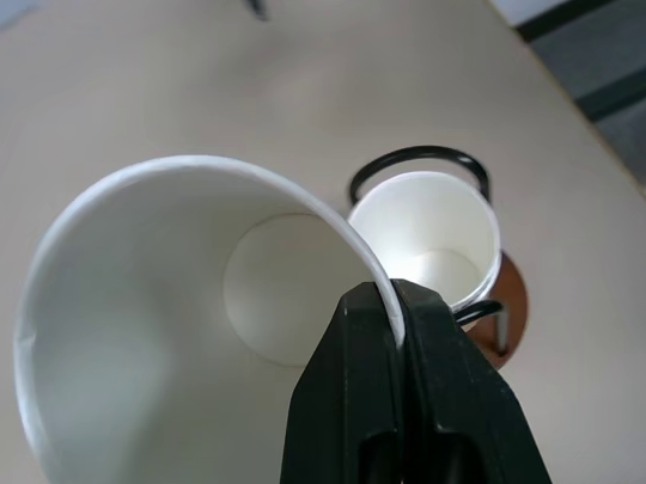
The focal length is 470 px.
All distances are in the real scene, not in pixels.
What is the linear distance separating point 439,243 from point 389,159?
71 millimetres

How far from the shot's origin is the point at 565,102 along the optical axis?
0.339 metres

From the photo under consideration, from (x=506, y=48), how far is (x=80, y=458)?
38.9cm

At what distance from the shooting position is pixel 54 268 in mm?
78

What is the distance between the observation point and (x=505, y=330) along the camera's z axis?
0.277 m

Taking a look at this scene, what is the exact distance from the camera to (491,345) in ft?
0.936

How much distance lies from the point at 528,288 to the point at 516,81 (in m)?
0.162

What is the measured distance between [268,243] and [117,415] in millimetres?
66

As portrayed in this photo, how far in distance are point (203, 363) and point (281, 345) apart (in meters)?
0.027

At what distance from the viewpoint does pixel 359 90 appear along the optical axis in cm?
39.3

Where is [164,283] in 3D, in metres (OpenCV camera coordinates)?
(-0.040, 0.011, 0.119)

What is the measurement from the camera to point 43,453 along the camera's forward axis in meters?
0.079

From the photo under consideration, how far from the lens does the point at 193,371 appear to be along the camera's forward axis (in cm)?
12.8

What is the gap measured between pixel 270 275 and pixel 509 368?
0.203 metres

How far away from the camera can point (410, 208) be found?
256 mm

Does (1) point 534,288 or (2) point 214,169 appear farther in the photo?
(1) point 534,288

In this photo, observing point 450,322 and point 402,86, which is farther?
point 402,86

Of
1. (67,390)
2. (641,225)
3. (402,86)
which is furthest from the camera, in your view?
(402,86)

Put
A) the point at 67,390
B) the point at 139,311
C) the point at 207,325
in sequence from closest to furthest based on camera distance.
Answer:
1. the point at 67,390
2. the point at 139,311
3. the point at 207,325

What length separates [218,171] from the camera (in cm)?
7.0

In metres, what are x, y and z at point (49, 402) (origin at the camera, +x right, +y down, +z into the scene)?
(-0.049, 0.029, 0.083)

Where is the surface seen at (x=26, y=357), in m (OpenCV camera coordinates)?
(-0.051, 0.020, 0.081)

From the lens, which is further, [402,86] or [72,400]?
[402,86]
